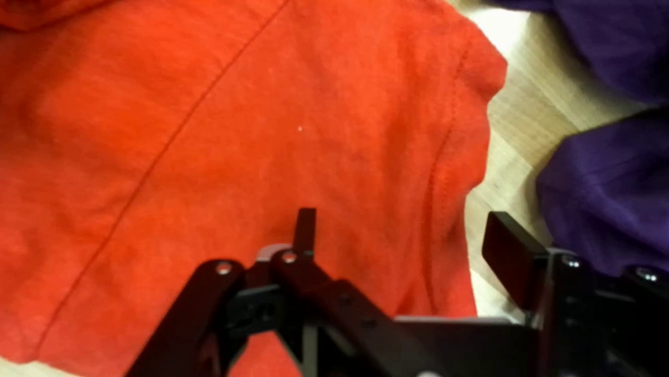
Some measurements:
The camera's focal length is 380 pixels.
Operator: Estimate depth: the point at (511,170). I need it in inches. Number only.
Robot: 7.0
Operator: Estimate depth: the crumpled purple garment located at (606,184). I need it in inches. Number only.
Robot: 6.2
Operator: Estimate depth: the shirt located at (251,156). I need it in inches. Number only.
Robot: 6.5
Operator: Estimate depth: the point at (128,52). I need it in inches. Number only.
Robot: 6.0
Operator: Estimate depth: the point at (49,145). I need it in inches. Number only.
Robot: 6.0
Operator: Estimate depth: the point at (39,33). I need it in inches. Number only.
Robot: 5.7
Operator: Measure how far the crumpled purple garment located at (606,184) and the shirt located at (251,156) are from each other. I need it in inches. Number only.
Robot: 5.8
